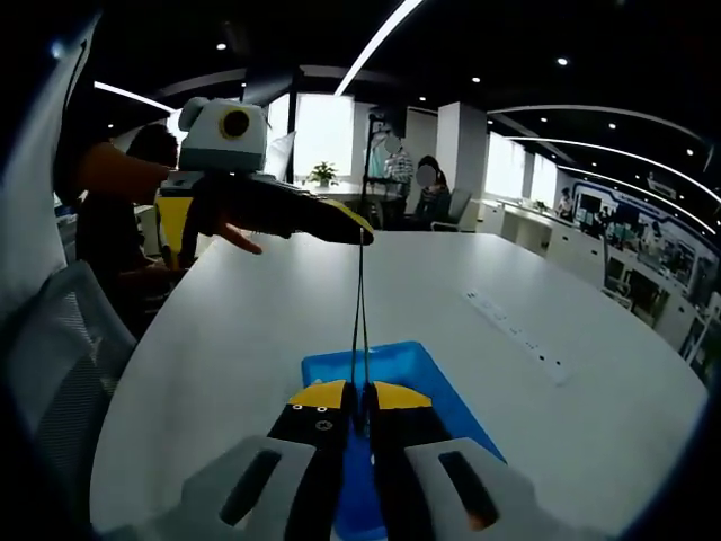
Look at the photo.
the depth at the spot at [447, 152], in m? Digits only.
3.718
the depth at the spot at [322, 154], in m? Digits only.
3.849
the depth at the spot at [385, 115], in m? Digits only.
1.625
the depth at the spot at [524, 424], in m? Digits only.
0.175
